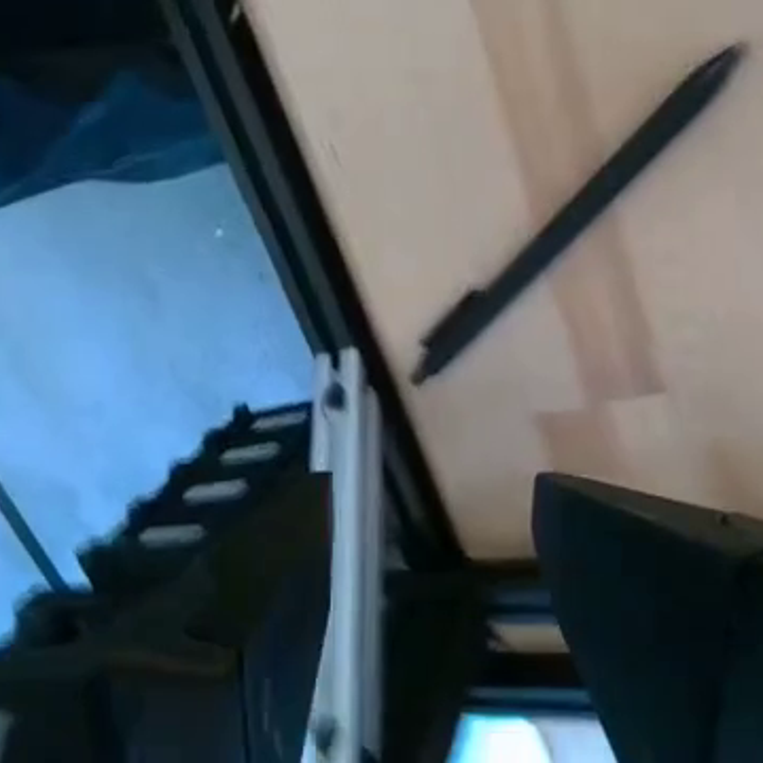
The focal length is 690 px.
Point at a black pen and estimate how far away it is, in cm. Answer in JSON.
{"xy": [475, 310], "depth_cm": 25.0}
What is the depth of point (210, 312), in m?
1.231
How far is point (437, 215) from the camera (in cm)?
24.2
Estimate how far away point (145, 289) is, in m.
1.263
